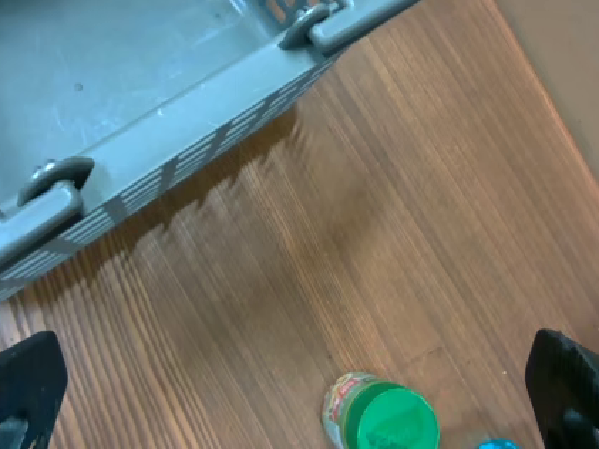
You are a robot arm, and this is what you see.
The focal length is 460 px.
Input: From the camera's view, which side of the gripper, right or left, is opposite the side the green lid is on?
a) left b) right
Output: a
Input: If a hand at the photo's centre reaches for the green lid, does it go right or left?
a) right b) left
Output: a
